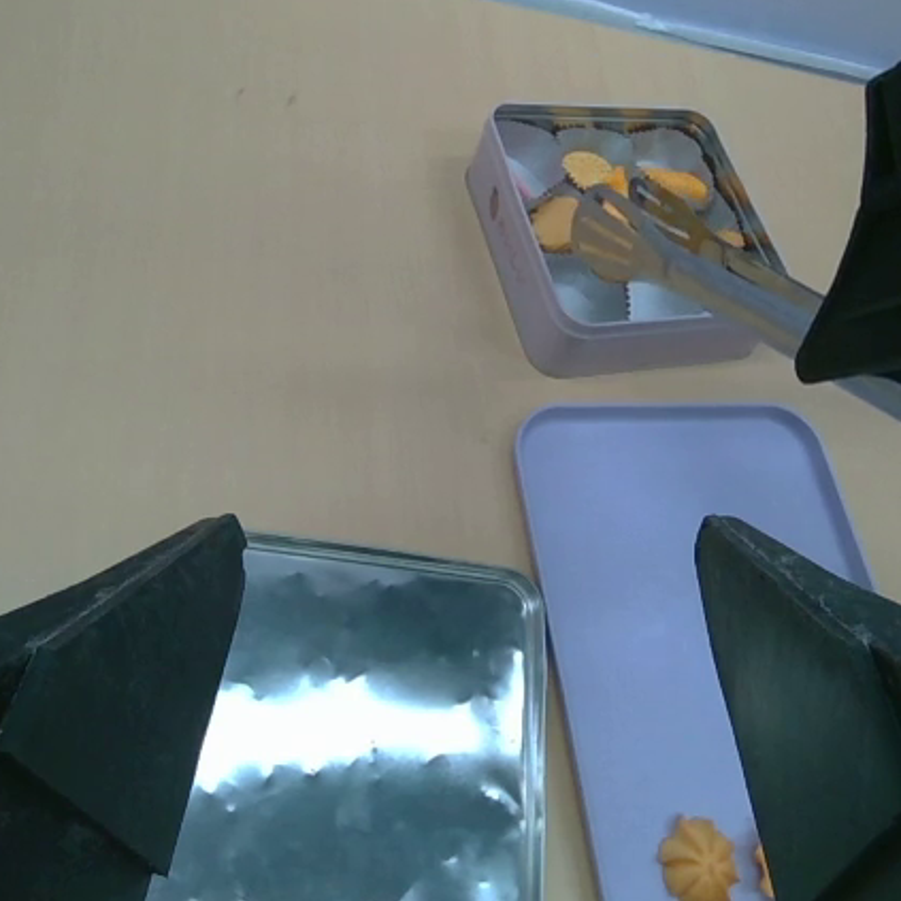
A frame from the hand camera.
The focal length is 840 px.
The gripper stays where it is. In which sideways direction in the picture should the orange cookie at pixel (693, 855) be moved to line up with it?
Answer:
left
In the camera image, which side of the purple tray at pixel (620, 482) is the hand on: right or left?
Answer:
left
Which way does the orange cookie at pixel (693, 855) have to go in the picture to reach the purple tray at pixel (620, 482)? Up or down?
Answer:
up
